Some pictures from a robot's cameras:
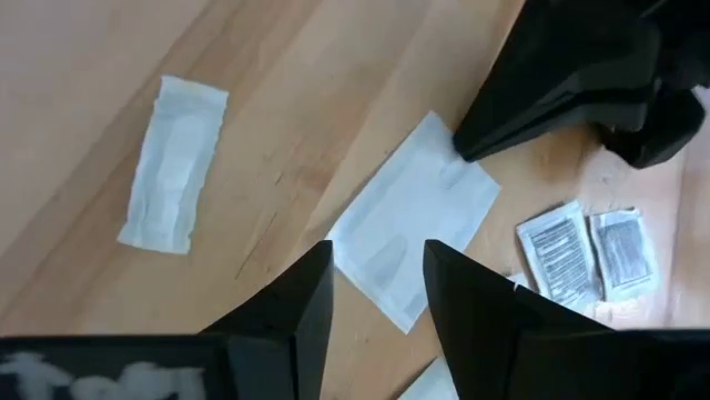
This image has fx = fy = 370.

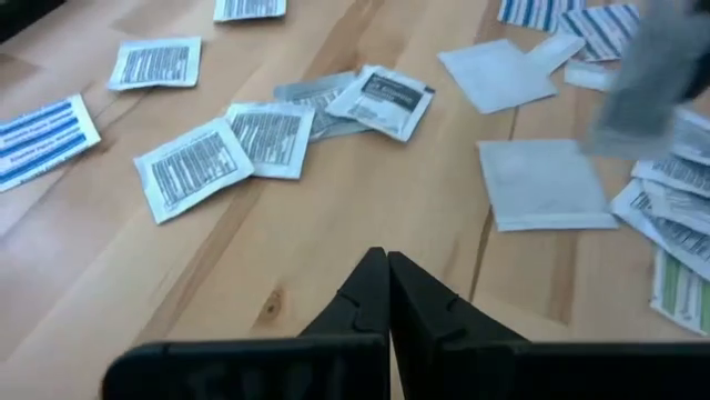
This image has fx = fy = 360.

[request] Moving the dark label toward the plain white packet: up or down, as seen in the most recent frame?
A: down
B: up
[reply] A
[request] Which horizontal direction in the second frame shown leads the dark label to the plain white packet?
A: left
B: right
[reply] B
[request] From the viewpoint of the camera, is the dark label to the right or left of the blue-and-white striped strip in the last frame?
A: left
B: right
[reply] A
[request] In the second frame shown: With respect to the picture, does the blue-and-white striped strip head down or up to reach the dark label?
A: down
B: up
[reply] A
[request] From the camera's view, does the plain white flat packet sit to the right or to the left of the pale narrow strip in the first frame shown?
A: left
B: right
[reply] B
